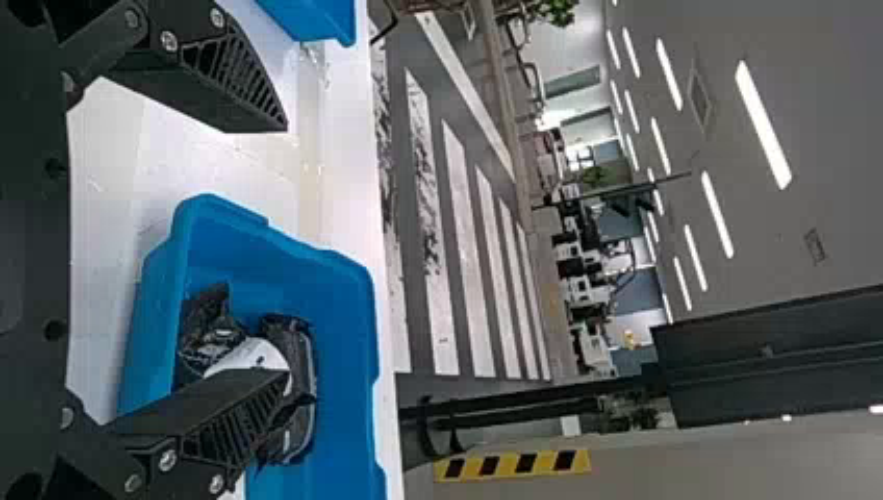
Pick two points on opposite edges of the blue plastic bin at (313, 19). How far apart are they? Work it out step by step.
Real span ~ 10.2 cm
Edge pixels: (278, 22), (355, 22)
Span in the image = 355 - 278 = 77 px
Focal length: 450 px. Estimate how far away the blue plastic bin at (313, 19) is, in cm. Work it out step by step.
Distance from the camera = focal length * real span / span in the image = 450 * 10.2 / 77 = 59.6 cm
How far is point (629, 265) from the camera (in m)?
8.76
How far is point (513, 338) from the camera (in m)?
4.74
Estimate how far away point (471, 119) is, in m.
5.23
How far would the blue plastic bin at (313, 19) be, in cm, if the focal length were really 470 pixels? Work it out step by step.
Distance from the camera = focal length * real span / span in the image = 470 * 10.2 / 77 = 62.3 cm
